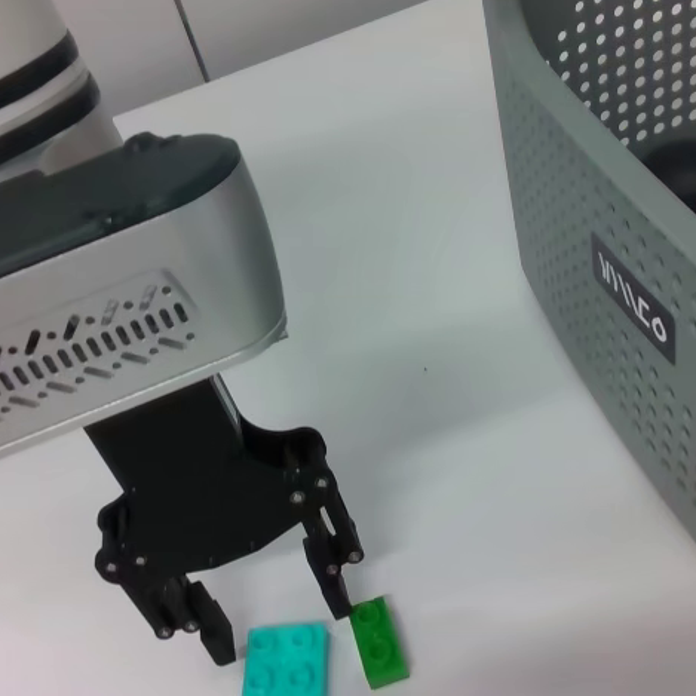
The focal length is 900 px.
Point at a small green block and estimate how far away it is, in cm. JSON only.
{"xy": [377, 643], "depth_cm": 34.4}
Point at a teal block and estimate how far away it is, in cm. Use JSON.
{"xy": [285, 655], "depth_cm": 35.0}
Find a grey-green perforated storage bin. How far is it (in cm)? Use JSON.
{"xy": [680, 339], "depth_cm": 28.2}
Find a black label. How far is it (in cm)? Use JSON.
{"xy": [638, 303], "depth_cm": 30.3}
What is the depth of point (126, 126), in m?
0.706
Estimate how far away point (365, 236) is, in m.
0.534
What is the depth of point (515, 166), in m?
0.402
